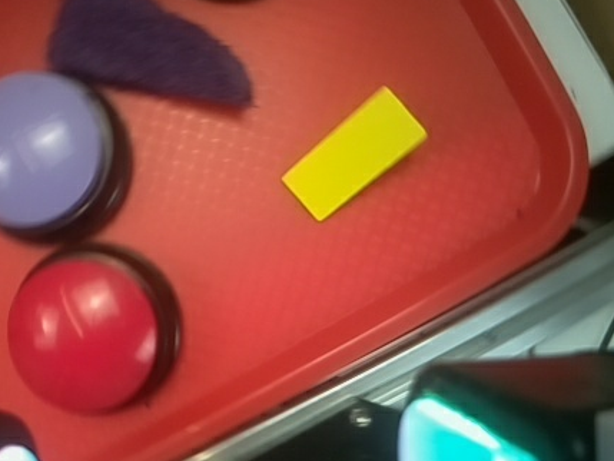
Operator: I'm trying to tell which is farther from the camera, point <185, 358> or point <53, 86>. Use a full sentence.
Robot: Of point <185, 358> and point <53, 86>, the more distant from the viewpoint is point <185, 358>.
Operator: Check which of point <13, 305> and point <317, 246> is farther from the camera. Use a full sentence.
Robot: Comparing how far point <13, 305> and point <317, 246> are from the camera, the farther is point <317, 246>.
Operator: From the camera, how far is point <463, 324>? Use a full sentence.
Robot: Seen from the camera, point <463, 324> lies at a depth of 24.6cm.
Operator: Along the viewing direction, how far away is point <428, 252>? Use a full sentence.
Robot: Along the camera's viewing axis, point <428, 252> is 26.2cm out.
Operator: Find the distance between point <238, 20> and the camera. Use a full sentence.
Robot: In this image, the depth of point <238, 20> is roughly 25.7cm.
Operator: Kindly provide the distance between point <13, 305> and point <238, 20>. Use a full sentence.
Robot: Point <238, 20> lies at a distance from point <13, 305> of about 18.8cm.
